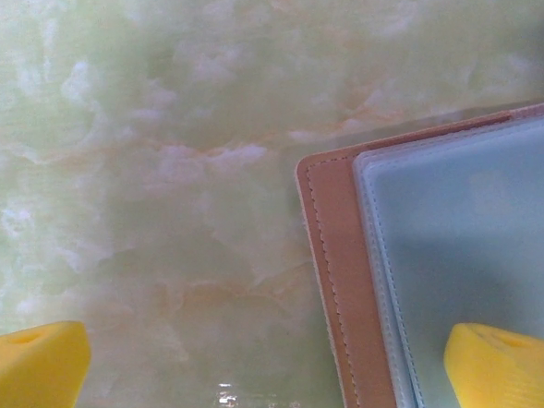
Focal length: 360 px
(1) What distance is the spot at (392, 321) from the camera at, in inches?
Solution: ~4.0in
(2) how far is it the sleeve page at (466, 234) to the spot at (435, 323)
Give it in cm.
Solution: ~2.6cm
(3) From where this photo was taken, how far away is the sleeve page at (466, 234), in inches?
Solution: ~3.8in
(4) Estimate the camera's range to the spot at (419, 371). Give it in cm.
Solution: ~10.1cm
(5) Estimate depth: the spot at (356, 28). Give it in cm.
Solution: ~11.0cm
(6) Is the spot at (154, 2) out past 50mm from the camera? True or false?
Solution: True
